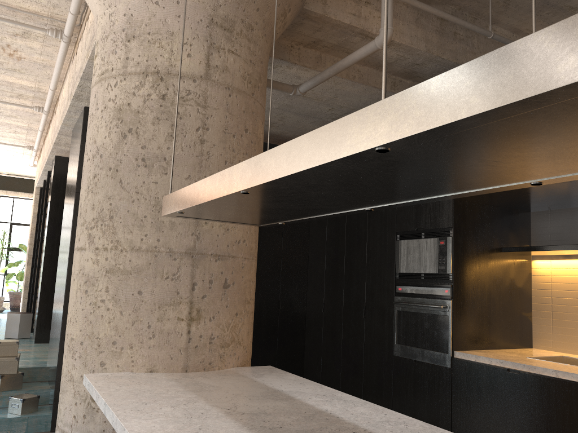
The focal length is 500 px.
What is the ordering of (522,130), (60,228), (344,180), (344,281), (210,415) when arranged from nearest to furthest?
(522,130)
(344,180)
(210,415)
(344,281)
(60,228)

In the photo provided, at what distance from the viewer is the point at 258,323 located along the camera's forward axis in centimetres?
555

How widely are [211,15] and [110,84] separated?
68 centimetres

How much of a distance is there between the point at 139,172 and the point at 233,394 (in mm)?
1233

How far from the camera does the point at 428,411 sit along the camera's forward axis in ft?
13.4

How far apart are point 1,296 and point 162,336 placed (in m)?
11.3

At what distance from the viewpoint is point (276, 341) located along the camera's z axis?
222 inches

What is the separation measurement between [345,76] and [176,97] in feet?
6.51

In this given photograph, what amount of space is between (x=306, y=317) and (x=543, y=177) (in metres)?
4.86

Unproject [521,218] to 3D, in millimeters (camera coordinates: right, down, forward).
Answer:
(2096, 18, 4517)

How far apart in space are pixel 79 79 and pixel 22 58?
170cm

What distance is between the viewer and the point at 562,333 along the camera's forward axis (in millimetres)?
4217

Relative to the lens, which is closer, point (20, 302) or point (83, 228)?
point (83, 228)

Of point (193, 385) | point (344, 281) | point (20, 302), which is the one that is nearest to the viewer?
point (193, 385)

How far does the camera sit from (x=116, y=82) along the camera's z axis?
2.73 metres

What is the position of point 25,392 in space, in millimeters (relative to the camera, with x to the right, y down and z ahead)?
(-2465, 1651, 4687)

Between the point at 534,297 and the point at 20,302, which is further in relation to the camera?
the point at 20,302

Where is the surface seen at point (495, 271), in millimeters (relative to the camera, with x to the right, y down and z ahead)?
(1765, 471, 4283)

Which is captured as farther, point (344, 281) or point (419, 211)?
point (344, 281)

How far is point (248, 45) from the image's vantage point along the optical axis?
2936 millimetres

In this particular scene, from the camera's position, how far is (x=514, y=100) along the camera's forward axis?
710 mm

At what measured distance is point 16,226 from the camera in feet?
39.9

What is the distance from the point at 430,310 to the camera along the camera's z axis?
13.7 ft
